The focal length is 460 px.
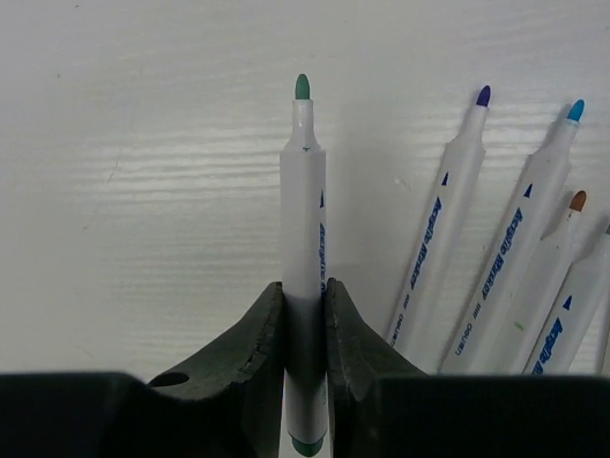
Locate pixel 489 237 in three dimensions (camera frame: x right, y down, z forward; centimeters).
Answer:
(6.5, 0.3, 15.7)

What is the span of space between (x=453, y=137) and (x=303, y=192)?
0.222 ft

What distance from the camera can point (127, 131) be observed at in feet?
0.579

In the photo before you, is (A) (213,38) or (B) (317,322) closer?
(B) (317,322)

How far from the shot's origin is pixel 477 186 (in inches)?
6.22

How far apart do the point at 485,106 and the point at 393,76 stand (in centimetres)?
3.3

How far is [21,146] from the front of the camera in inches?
7.25

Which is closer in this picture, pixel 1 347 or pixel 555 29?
pixel 555 29

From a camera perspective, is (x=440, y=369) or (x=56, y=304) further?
(x=56, y=304)

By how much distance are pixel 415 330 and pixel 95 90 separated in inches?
5.93

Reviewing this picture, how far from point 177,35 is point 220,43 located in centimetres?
1.7

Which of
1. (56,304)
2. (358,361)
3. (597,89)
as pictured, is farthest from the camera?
(56,304)

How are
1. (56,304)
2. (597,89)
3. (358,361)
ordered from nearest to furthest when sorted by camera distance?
(358,361), (597,89), (56,304)

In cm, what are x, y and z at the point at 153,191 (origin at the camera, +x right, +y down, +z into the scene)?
(-5.8, -1.4, 17.8)

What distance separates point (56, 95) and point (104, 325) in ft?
0.303

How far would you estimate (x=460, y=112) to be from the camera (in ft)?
0.515

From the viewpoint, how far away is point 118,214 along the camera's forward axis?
0.181 m

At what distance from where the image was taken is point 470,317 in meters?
0.158

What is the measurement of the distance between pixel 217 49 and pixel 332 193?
0.067m

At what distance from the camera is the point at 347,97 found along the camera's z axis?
16.2 cm

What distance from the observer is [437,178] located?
16.0 centimetres

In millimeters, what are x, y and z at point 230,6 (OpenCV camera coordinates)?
(-27, -80, 165)

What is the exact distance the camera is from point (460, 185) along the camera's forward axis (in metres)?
0.158
